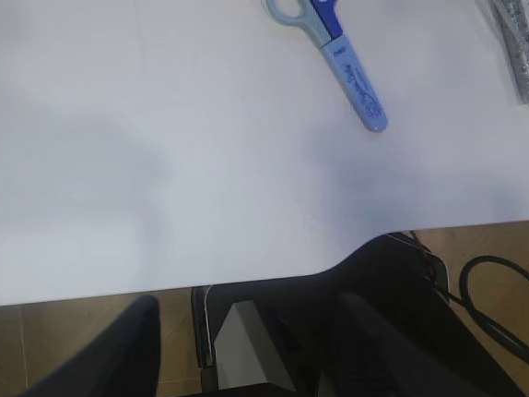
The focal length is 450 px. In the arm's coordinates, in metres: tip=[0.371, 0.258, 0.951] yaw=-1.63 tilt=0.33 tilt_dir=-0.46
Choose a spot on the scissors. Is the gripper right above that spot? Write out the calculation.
Scissors: at (317, 18)
Spot straight below the gripper: (207, 235)
Gap right in the image ≈ 0.072 m
Gap up in the image ≈ 0.143 m
Image right, in the arm's axes = (cos(yaw), sin(yaw)) = (cos(-1.63), sin(-1.63)) = (-0.059, -0.998)
Image up, in the arm's axes = (-sin(yaw), cos(yaw)) = (0.998, -0.059)
Move = gap right · image right + gap up · image up = 0.072 · (-0.059, -0.998) + 0.143 · (0.998, -0.059) = (0.138, -0.080) m
New position = tip + move = (0.371, 0.258) + (0.138, -0.080) = (0.509, 0.178) m
Distance to move = √(0.138² + (-0.080)²) = 0.160 m
Lined up (within 0.02 m)? 0.160 ≥ 0.02, so no
